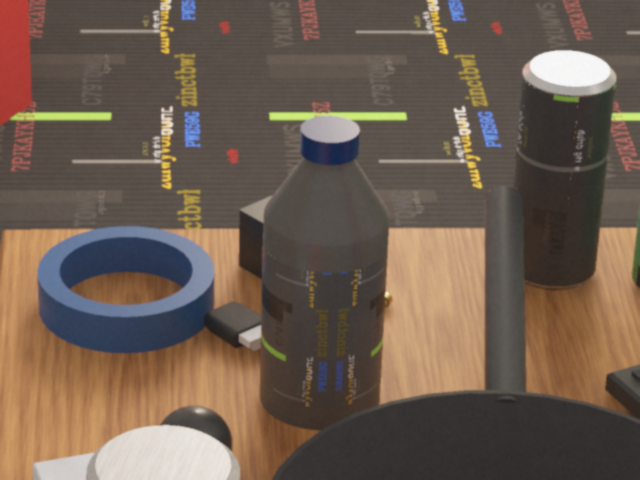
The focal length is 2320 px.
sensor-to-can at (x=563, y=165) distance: 1.32 meters
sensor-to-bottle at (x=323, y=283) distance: 1.19 meters
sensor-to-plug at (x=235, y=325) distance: 1.30 meters
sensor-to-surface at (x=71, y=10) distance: 3.25 meters
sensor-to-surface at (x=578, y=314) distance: 1.35 meters
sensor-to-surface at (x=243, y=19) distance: 3.25 meters
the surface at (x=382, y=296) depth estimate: 1.22 meters
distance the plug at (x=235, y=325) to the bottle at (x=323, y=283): 0.13 meters
